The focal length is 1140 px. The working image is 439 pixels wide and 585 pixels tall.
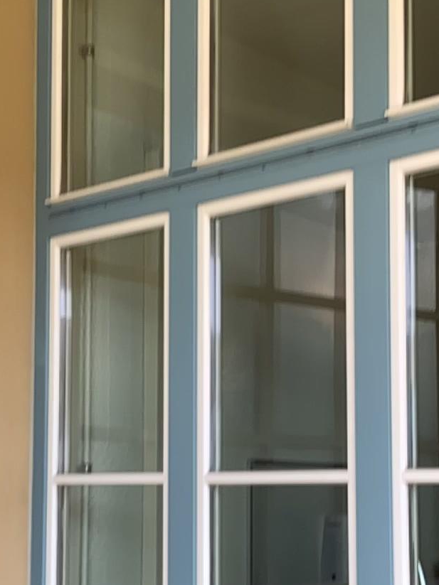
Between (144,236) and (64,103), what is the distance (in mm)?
544

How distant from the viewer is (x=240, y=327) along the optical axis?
4558mm

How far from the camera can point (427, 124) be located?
2711mm

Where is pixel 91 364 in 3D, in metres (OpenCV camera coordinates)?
(-0.43, 0.24, 3.82)

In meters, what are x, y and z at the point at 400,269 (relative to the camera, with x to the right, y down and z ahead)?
(0.43, -0.06, 2.74)

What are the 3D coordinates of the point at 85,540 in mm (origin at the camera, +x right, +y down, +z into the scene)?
(-439, 813, 3682)

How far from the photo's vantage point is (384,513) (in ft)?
8.58

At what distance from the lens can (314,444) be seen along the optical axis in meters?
4.86

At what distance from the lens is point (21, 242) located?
3.45 meters

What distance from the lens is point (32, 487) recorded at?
3.40 m

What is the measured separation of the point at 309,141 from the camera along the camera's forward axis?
9.55 feet

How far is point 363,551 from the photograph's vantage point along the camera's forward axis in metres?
2.65

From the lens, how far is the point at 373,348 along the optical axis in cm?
270
